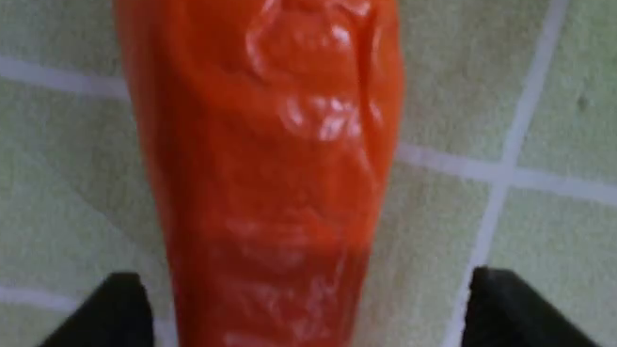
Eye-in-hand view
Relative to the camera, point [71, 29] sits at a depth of 0.131 m.
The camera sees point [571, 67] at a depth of 0.136 m.
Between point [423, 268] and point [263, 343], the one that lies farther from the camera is point [423, 268].
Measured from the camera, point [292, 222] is 0.106 m away.
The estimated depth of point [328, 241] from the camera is 0.109 m.
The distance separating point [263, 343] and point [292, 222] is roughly 0.018 m.
